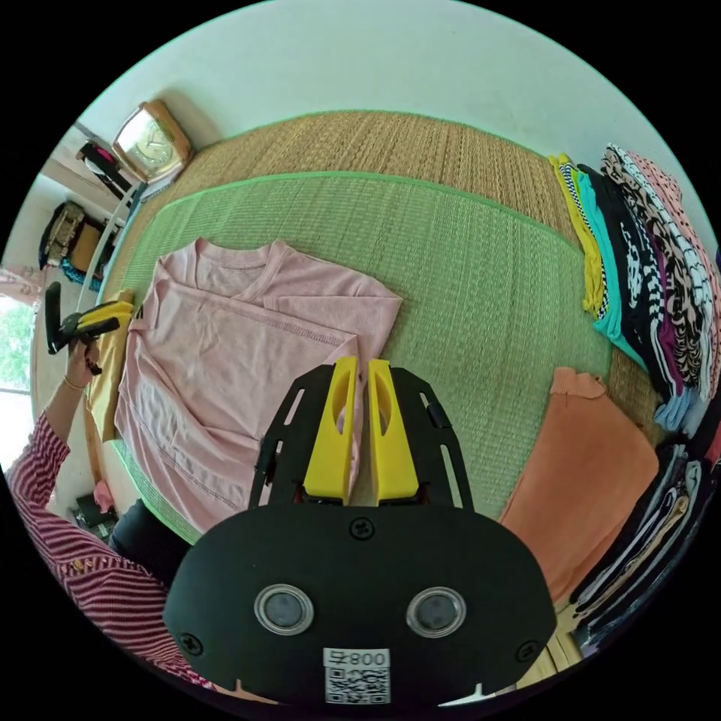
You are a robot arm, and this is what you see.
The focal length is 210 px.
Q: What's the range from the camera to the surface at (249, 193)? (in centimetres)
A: 35.2
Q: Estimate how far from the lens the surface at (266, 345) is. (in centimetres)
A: 32.0
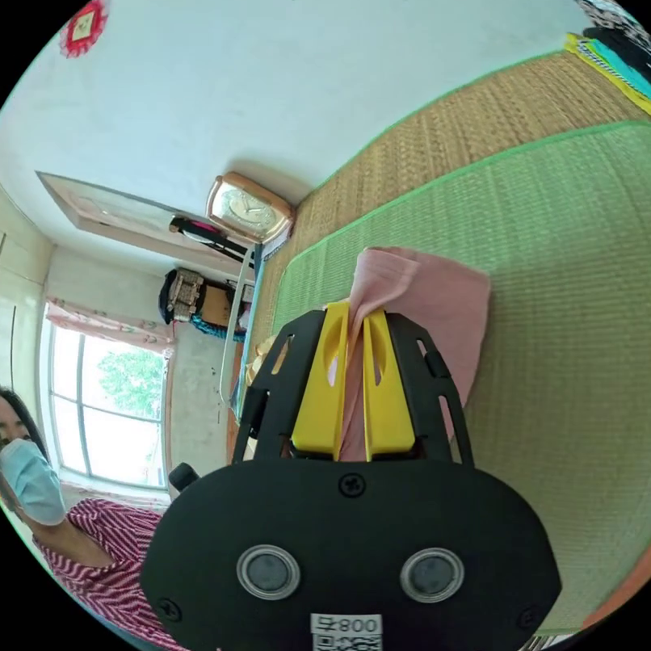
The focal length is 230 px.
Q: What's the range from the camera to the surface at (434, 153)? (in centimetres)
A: 44.0
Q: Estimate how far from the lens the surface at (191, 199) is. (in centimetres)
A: 114.2
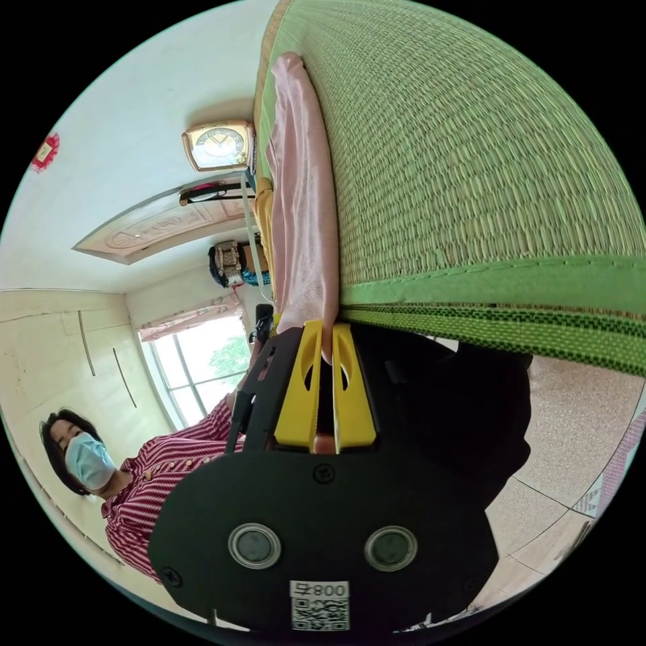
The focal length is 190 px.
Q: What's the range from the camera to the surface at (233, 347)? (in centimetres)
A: 363.8
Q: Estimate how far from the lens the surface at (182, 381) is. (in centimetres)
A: 345.8
